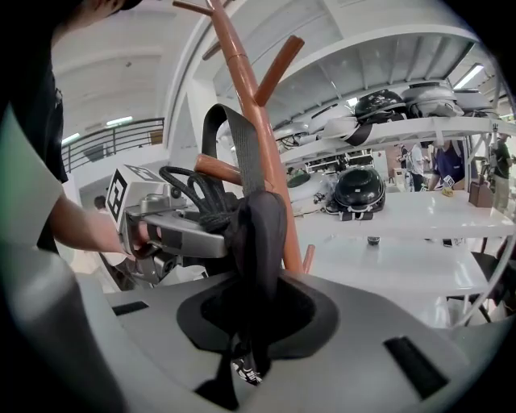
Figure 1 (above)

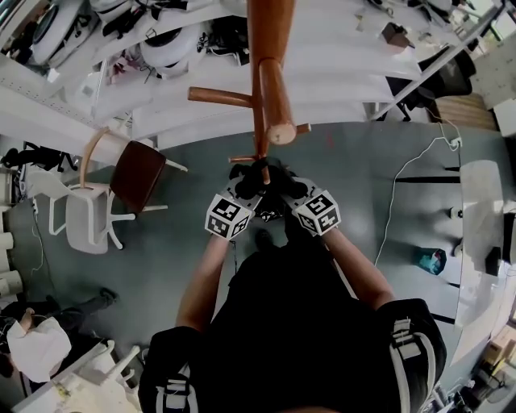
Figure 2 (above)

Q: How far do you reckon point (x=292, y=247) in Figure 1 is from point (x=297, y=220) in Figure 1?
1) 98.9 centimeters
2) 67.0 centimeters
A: 2
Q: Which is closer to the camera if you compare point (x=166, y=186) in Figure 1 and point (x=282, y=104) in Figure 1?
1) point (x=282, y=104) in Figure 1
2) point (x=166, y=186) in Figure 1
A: 2
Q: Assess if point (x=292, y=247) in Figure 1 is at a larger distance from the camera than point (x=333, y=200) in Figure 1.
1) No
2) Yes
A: 1
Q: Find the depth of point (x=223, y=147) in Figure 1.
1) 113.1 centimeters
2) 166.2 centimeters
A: 1
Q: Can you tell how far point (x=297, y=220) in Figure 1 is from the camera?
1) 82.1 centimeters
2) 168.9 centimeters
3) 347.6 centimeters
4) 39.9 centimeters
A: 1
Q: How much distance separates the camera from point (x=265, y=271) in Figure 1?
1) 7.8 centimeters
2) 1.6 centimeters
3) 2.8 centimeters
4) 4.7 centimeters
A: 1
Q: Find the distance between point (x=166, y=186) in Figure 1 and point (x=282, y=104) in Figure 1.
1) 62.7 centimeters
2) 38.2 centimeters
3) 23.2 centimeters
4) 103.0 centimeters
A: 4
